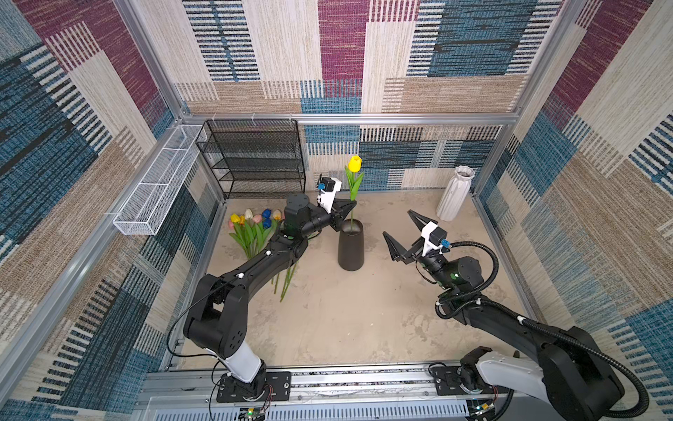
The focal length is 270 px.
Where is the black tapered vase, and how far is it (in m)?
(351, 248), 0.942 m
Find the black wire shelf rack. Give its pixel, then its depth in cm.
(248, 159), 112.2 cm
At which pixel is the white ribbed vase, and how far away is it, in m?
(451, 202), 1.046 m
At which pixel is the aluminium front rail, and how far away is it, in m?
(316, 385), 0.757 m
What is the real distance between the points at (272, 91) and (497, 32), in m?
0.72
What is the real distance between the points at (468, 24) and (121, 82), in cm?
97.4
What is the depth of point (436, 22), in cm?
76.3
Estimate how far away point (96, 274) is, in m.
0.62
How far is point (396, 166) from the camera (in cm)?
119.6
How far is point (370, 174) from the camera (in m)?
1.23
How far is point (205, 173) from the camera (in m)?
1.13
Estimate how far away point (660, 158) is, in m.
0.55
